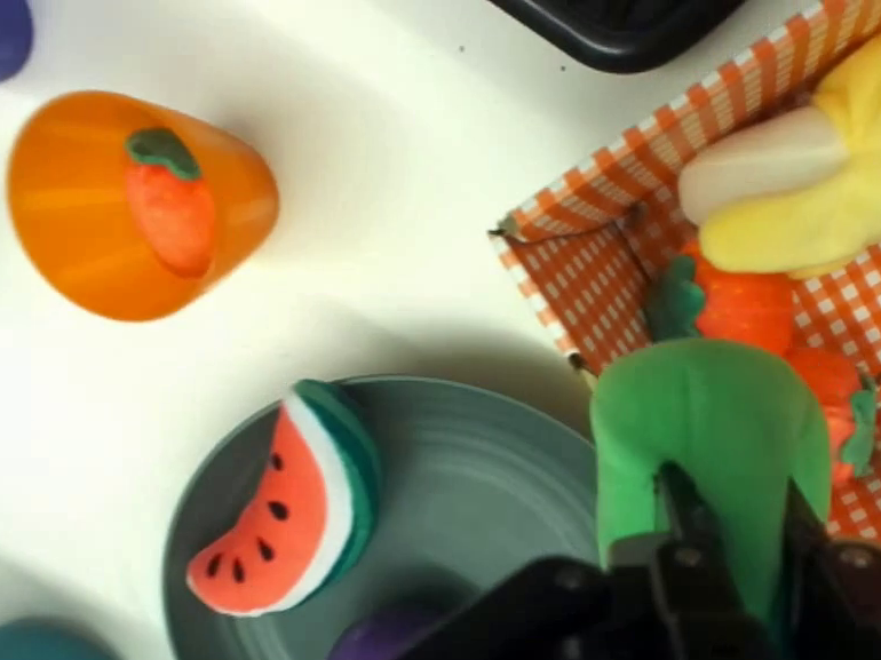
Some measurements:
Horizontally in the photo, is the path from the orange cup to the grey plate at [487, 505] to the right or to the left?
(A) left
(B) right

(B)

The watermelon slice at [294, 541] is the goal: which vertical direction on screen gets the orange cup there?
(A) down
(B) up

(A)

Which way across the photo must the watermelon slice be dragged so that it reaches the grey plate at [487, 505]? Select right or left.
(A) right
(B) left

(A)

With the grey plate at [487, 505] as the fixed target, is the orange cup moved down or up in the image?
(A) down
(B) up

(A)

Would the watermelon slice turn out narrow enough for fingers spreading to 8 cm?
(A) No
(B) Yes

(B)

